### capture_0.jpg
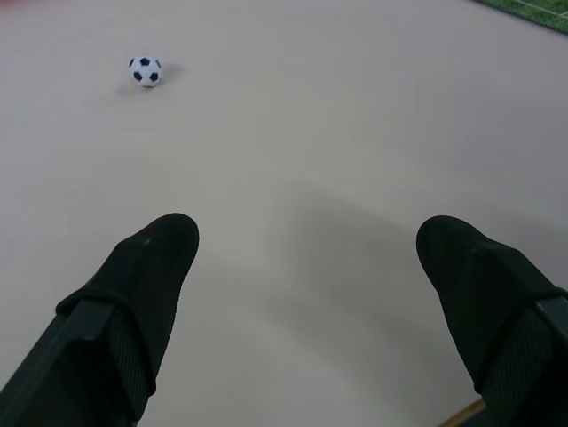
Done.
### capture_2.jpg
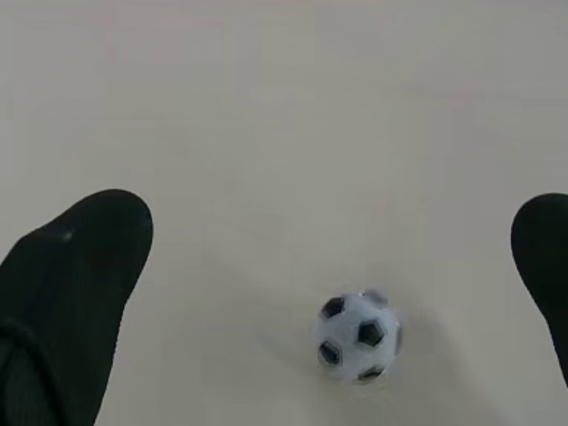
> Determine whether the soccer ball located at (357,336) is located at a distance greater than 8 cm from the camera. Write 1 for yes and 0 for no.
1
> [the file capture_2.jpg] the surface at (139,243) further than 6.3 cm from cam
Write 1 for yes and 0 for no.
1
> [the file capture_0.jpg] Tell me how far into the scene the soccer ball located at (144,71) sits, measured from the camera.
27.7 cm
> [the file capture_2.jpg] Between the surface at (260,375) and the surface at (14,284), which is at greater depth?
The surface at (260,375)
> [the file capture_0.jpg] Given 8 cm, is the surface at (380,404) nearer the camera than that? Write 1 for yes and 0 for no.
0
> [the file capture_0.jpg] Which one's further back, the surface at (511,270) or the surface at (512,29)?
The surface at (512,29)
